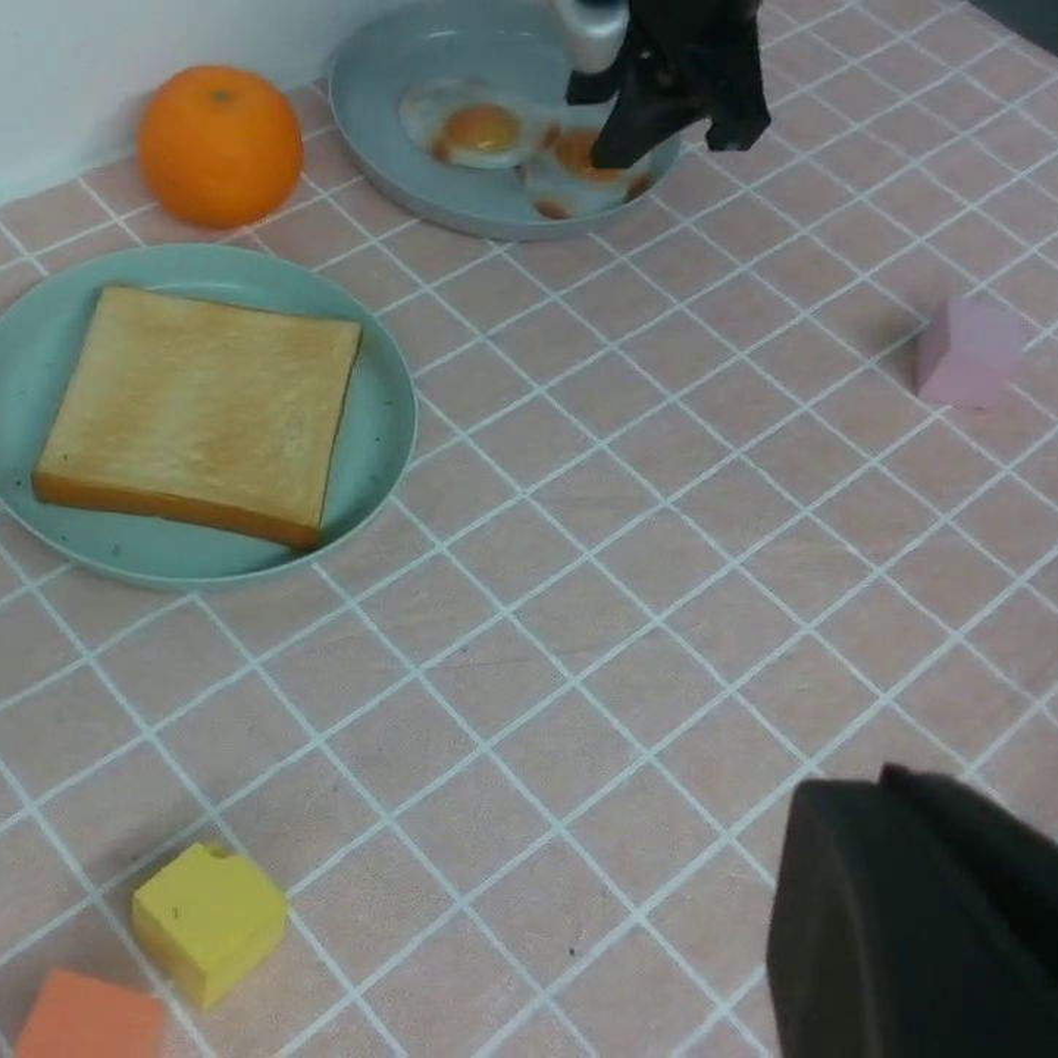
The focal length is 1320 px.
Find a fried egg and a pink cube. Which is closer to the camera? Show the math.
Fried egg: at (472, 122), depth ≈ 74.5 cm
Pink cube: at (969, 357), depth ≈ 63.6 cm
Comparison: 63.6 < 74.5
Closer to the camera: pink cube
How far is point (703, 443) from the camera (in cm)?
62.8
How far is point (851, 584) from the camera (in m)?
0.58
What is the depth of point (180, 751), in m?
0.50
